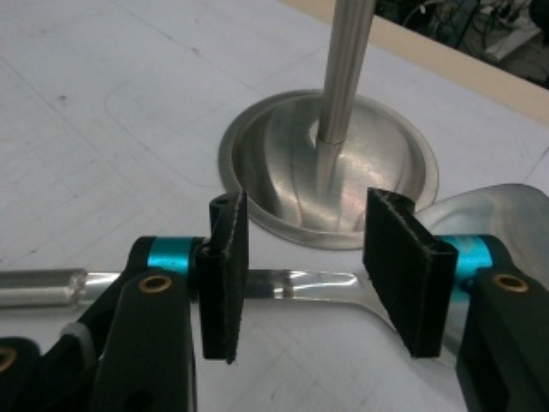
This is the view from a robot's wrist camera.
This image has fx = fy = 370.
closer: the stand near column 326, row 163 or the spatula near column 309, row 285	spatula
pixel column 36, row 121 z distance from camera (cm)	27
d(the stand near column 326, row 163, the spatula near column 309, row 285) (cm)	9
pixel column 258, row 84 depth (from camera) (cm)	31
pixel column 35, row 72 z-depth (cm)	31
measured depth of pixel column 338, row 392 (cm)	17
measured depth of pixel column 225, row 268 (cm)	7
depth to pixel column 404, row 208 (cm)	9
